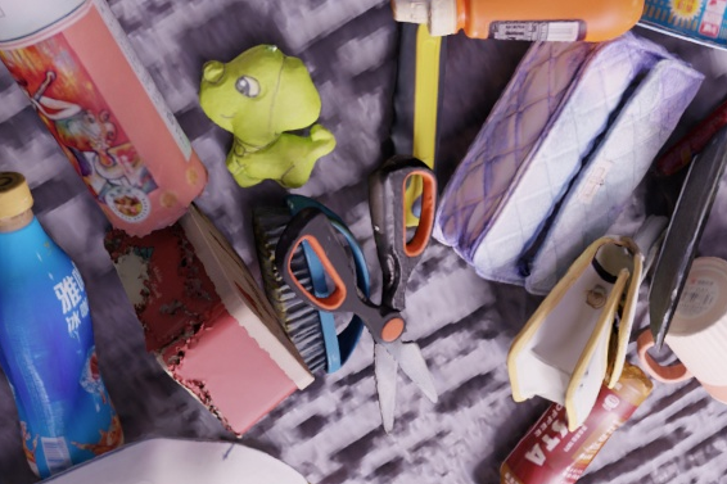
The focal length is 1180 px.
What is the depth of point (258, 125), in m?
0.734
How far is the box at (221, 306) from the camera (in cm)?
72.0
